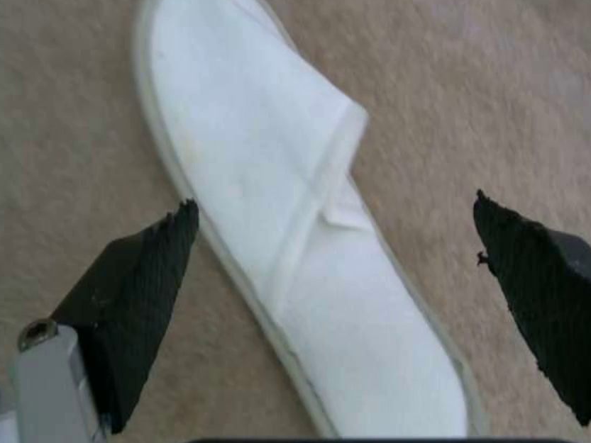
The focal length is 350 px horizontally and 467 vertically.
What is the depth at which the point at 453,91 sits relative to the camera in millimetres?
339

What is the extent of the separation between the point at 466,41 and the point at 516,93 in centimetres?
7.8

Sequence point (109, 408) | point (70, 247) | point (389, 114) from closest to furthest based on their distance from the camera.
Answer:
1. point (109, 408)
2. point (70, 247)
3. point (389, 114)

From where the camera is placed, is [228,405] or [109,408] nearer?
[109,408]

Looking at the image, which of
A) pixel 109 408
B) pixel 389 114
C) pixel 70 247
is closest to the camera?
pixel 109 408

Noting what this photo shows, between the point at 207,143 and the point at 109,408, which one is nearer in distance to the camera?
the point at 109,408

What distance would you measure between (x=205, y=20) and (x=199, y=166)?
0.064 metres

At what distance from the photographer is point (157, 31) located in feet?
0.644

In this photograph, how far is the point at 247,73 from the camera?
0.197 metres

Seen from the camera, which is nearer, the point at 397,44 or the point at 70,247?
the point at 70,247

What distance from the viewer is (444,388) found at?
0.186 meters

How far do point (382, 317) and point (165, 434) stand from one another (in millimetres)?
121

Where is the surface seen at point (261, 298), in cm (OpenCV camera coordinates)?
(-1.8, 3.2, 19.0)

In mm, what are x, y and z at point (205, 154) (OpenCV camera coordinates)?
(-49, -28, 192)

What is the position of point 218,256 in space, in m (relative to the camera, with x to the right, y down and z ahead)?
(-0.042, 0.014, 0.196)

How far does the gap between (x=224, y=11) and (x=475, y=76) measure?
0.288m

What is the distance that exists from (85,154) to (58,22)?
0.219 ft

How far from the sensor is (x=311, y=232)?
0.198 meters

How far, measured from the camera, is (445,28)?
1.196ft

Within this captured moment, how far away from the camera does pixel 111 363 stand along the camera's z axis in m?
0.076

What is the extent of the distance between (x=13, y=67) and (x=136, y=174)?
0.240 ft

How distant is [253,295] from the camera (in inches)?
7.55

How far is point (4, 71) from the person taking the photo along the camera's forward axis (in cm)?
18.3
